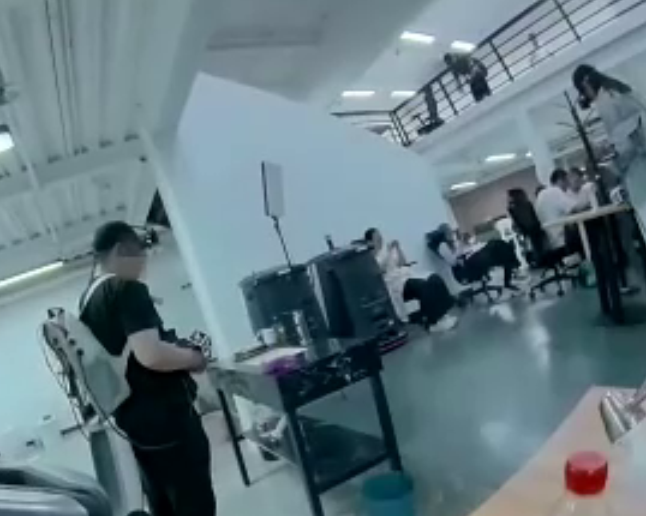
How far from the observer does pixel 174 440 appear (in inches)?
45.77

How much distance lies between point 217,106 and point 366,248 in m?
1.936

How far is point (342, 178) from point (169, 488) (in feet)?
12.158

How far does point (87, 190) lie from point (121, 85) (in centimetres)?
157.3

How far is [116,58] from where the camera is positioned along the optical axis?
2.116m

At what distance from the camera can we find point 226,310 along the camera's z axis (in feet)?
9.542

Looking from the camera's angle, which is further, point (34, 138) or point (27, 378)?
point (27, 378)

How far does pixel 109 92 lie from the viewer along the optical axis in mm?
2363

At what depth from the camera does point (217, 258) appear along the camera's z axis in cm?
298.9

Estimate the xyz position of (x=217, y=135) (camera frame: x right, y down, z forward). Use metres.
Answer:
(-0.891, -1.165, 3.395)

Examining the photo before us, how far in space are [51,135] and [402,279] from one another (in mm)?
3463

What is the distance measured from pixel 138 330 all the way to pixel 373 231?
331.0cm

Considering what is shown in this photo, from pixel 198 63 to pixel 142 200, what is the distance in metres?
2.153

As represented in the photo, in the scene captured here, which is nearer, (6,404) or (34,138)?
(34,138)

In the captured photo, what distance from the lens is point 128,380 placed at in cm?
113.1

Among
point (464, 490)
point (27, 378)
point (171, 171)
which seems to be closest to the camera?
point (464, 490)

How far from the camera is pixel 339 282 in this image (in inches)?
138.08

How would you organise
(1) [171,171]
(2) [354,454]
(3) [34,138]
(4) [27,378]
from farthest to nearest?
(4) [27,378] > (1) [171,171] > (3) [34,138] > (2) [354,454]

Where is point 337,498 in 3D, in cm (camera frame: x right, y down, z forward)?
(17.9, 126.4, 180.9)

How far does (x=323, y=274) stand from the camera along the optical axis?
140.58 inches

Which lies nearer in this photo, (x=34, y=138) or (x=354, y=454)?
(x=354, y=454)

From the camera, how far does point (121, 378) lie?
110.6cm

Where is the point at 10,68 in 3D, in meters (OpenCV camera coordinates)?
(-1.605, -1.276, 1.593)
